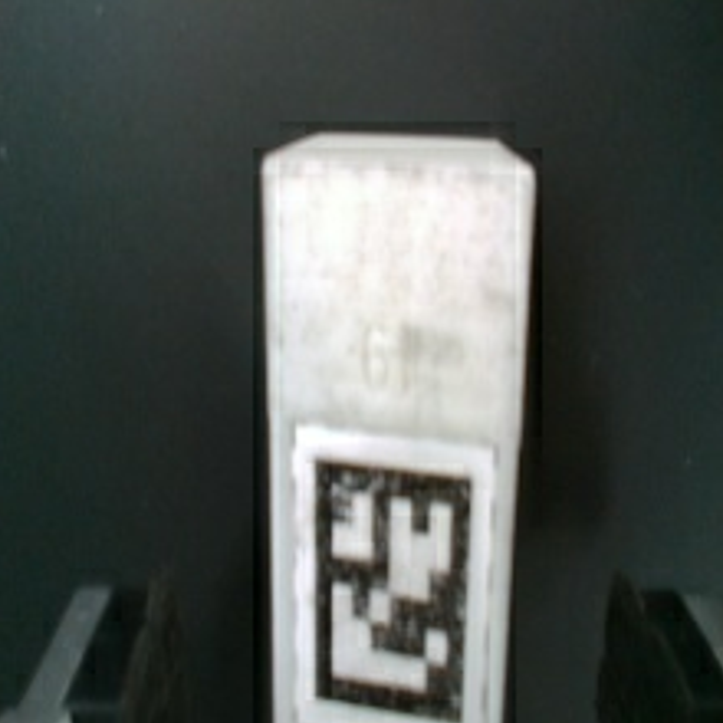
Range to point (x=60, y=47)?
9.1 cm
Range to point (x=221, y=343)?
9.6 cm
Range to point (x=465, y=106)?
8.4 cm
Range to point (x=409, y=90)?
8.4 cm
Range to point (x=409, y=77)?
8.4 cm
